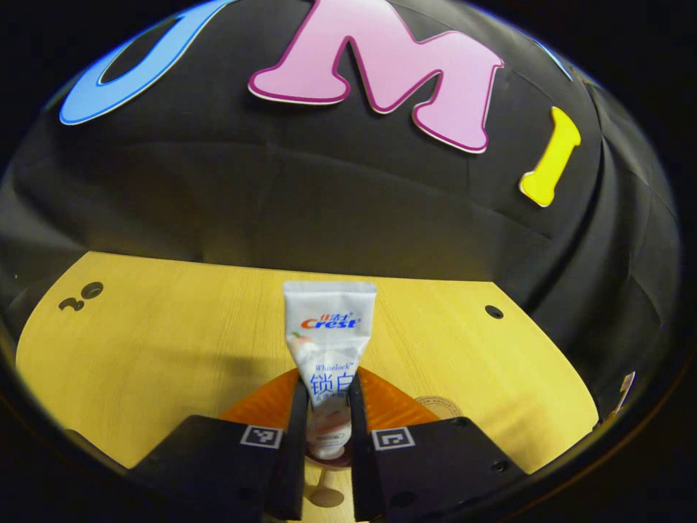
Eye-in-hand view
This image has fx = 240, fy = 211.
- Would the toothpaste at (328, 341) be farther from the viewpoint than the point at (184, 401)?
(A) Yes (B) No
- (B)
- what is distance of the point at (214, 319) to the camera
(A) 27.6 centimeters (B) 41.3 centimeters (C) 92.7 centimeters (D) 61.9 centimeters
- (A)
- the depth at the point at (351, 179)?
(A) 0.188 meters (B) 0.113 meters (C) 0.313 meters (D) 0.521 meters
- (C)
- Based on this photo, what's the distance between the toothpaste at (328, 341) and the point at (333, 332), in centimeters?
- 0.7 centimeters
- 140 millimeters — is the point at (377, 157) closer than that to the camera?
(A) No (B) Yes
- (A)
